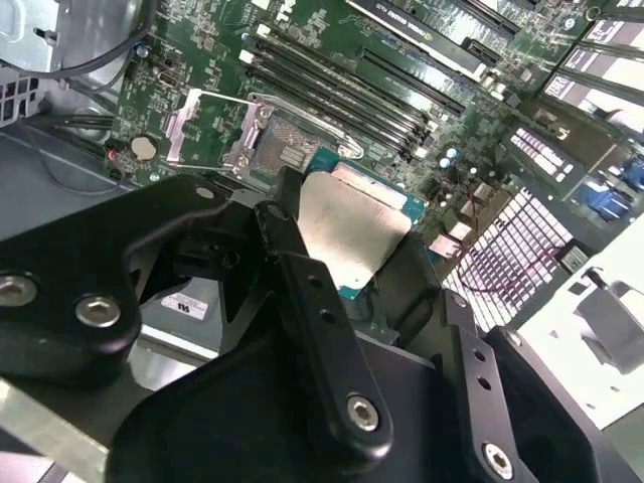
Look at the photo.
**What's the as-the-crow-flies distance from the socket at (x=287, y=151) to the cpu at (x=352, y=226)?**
Approximately 199 mm.

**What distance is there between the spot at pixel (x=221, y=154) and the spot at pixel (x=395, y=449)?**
Approximately 305 mm.

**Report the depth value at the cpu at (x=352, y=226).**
Approximately 146 mm.

